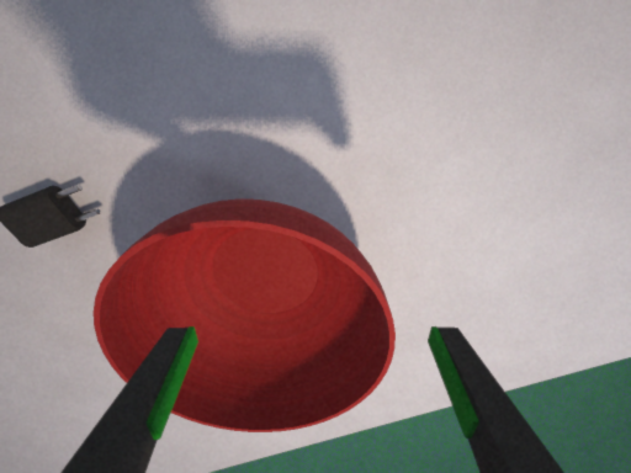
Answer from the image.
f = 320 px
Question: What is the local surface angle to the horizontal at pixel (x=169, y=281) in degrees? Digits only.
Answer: 49

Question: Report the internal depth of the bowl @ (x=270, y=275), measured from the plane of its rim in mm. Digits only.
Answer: 76

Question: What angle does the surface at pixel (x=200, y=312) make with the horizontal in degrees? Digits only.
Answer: 44

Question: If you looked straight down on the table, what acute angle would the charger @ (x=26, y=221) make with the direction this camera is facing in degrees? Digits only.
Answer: 70

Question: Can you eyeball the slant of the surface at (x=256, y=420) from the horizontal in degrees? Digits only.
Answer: 89

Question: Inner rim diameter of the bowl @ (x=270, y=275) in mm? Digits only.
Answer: 168

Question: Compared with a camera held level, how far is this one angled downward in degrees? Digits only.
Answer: 60

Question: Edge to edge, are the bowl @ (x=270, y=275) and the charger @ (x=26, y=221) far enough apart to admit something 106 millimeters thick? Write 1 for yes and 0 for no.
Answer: 0

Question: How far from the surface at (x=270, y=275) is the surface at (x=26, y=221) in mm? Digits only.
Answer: 171

